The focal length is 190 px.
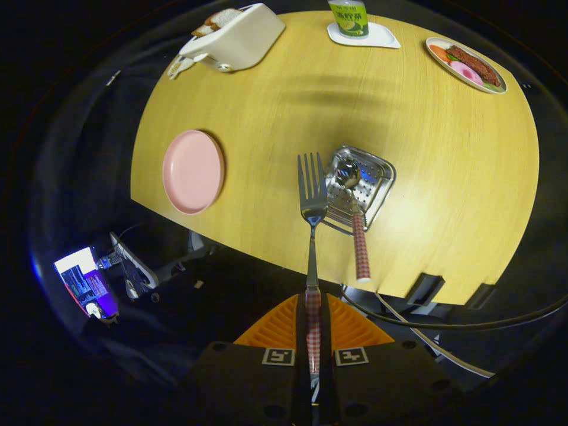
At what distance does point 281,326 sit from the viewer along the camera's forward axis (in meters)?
0.092

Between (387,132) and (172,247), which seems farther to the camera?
(172,247)

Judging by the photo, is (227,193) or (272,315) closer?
(272,315)

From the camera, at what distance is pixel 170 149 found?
40.4cm

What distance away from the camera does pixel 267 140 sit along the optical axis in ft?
1.087

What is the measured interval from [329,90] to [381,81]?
3.69 inches

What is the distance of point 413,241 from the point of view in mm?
264

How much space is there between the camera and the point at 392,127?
239 mm

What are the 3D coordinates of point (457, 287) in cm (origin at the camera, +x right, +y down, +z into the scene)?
(33.0, 16.8, 23.6)

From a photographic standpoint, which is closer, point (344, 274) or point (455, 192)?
point (455, 192)

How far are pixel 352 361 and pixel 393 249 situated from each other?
11.01 inches

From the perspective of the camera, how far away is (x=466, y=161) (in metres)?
0.195

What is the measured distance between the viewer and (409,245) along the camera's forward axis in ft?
0.880

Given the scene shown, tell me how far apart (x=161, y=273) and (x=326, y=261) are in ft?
3.819

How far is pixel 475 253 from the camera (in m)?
0.213

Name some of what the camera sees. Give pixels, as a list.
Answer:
- wire cutlery holder [372,168]

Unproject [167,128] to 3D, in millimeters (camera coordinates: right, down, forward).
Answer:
(-362, -287, 450)

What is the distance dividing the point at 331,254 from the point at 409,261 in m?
0.142
